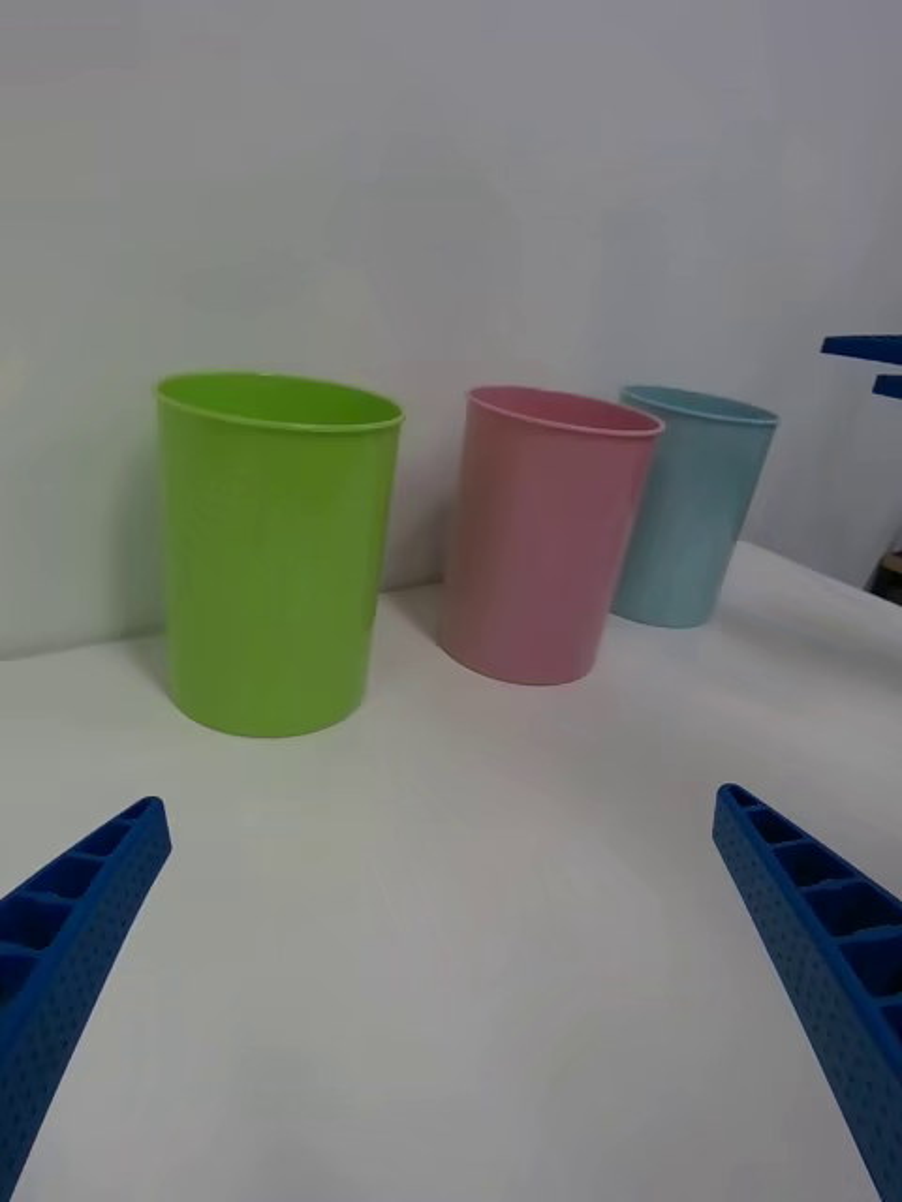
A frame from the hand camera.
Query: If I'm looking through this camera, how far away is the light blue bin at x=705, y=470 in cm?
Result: About 65.5 cm
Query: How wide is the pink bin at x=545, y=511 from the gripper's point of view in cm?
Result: About 13.5 cm
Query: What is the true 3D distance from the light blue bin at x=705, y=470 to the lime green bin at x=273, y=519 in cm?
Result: About 40.9 cm
